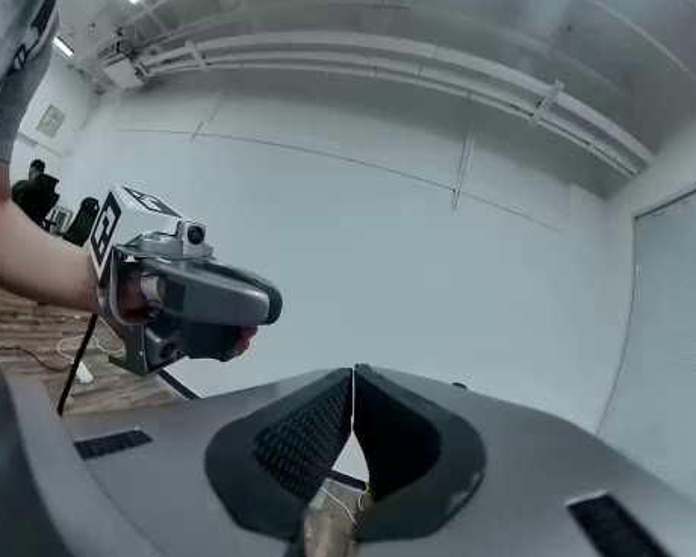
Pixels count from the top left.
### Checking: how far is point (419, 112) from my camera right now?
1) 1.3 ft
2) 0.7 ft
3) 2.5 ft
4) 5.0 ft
4

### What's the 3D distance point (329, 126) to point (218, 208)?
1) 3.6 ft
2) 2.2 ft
1

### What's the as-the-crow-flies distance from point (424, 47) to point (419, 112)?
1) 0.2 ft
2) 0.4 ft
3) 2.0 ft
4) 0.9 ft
3

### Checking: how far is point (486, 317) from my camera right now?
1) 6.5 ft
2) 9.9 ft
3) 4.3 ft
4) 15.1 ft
3

